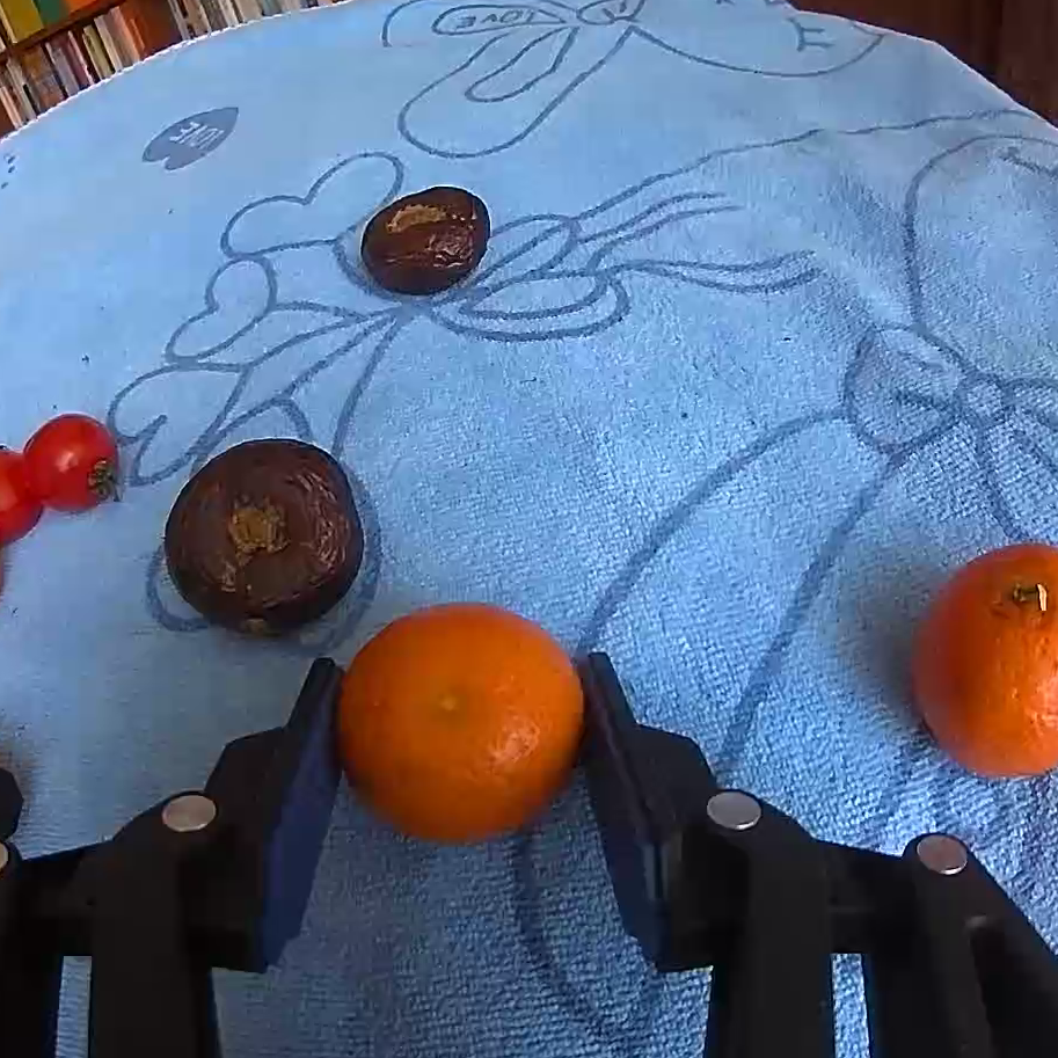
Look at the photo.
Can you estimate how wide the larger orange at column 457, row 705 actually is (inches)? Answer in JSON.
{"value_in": 1.5}

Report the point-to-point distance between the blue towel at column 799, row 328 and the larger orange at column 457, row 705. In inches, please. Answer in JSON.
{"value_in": 5.2}

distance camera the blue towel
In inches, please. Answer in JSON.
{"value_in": 6.6}

